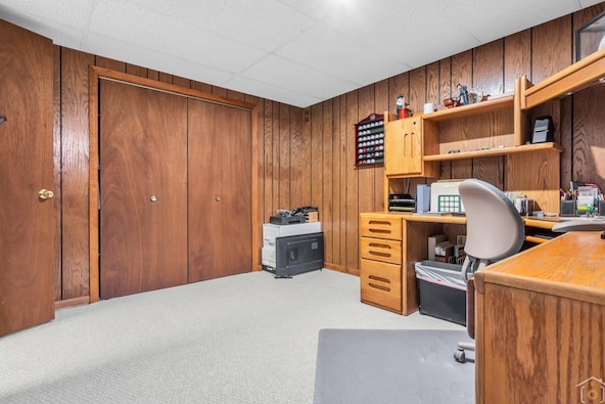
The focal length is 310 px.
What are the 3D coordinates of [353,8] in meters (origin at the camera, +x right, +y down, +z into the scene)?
(0.36, -1.38, 2.24)

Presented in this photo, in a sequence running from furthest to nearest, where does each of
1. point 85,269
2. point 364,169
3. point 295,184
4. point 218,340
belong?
point 295,184 > point 364,169 > point 85,269 > point 218,340

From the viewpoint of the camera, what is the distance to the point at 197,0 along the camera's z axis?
216 centimetres

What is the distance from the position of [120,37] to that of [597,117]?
371 centimetres

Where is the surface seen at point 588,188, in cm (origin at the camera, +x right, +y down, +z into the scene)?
(193, -9, 207)

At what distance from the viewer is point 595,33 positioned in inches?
77.6

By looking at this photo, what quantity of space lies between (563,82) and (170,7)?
2.69 metres

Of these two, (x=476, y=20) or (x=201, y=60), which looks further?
(x=201, y=60)

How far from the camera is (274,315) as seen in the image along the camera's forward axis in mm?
2597

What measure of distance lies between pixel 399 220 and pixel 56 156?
3058 millimetres

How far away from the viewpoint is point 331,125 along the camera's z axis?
424 centimetres

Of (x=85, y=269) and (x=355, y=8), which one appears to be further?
(x=85, y=269)

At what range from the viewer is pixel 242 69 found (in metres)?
3.28

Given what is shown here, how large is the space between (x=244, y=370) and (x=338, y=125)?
3.18 meters

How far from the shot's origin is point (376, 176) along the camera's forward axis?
3.71 meters

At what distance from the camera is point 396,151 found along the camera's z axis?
119 inches

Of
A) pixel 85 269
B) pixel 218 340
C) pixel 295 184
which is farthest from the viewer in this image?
pixel 295 184

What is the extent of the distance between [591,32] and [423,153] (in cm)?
133

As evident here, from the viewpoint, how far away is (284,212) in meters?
4.24

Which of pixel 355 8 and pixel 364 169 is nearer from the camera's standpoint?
pixel 355 8

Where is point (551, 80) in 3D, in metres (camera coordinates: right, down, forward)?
(1.65, -0.80, 2.04)

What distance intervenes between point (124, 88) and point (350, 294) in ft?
10.1

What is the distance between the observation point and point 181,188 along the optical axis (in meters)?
3.55
